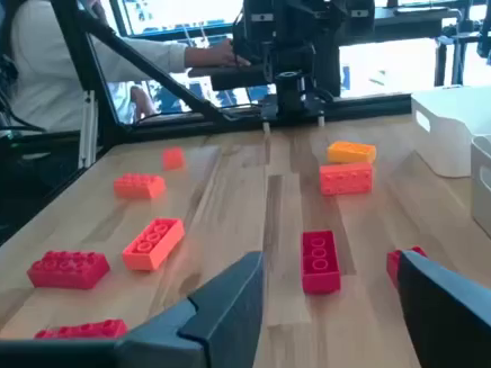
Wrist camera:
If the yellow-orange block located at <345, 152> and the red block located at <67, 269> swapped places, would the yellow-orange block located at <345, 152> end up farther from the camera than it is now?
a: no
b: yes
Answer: a
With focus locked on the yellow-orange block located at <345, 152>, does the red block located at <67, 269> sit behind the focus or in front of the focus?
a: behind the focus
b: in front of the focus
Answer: b
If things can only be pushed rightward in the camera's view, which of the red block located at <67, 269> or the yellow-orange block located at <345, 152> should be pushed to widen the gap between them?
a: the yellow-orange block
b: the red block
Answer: a
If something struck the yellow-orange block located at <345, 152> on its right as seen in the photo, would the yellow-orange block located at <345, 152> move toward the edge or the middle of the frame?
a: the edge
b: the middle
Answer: b
